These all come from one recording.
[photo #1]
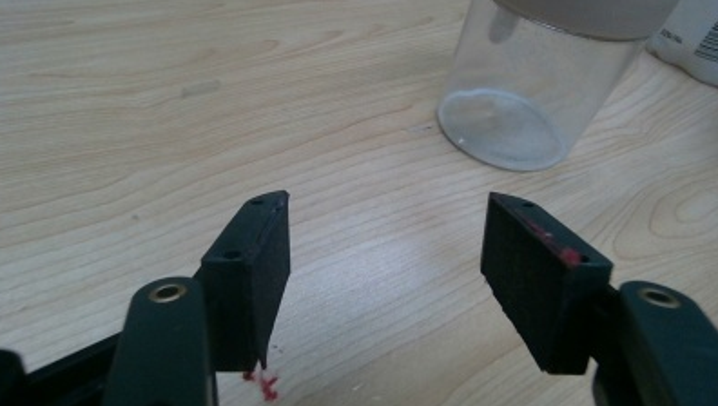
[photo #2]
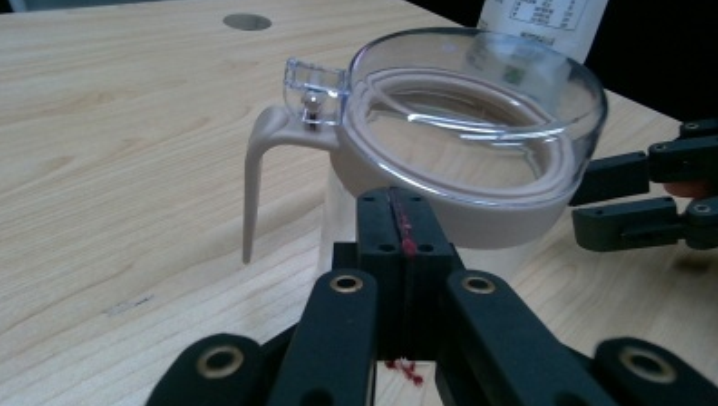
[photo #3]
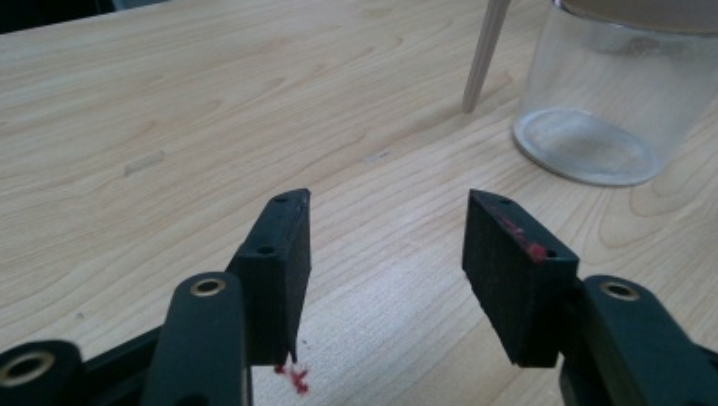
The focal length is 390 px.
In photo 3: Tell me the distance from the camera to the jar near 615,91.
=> ~16.9 centimeters
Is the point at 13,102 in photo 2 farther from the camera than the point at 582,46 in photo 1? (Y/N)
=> Y
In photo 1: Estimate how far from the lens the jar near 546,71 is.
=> ~17.4 centimeters
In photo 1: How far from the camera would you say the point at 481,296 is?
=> ~15.9 centimeters
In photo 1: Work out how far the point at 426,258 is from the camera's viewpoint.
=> ~16.7 centimeters
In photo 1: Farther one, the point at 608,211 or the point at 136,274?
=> the point at 608,211
